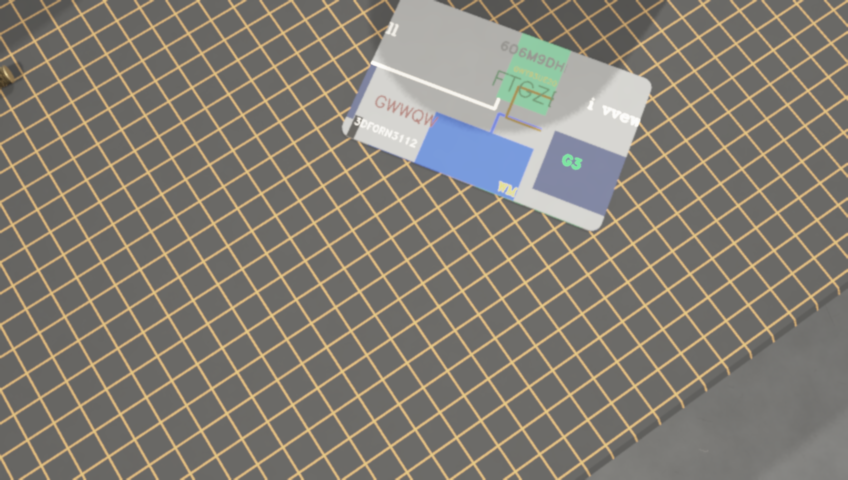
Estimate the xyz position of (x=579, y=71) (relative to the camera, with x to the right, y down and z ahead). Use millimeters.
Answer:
(50, -54, 250)

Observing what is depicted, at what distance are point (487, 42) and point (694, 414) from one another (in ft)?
2.272

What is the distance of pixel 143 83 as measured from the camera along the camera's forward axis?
25.0cm

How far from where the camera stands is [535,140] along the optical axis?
0.245 metres

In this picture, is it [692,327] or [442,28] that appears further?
[442,28]

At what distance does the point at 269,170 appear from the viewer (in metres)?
0.243

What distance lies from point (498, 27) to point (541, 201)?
0.197 feet

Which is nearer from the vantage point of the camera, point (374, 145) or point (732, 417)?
point (374, 145)

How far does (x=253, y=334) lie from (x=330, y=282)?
27 millimetres

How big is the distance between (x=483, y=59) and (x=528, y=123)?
26 millimetres

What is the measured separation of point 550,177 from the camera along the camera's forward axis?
0.242 metres

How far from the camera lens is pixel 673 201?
241mm

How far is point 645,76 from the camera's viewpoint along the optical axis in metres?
0.250

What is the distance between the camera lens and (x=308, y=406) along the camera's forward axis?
0.226 meters

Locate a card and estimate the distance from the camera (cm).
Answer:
(499, 111), 24.7 cm

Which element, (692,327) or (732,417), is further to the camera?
(732,417)

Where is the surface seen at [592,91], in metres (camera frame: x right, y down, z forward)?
(0.054, -0.047, 0.248)

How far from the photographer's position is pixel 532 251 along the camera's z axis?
0.778ft
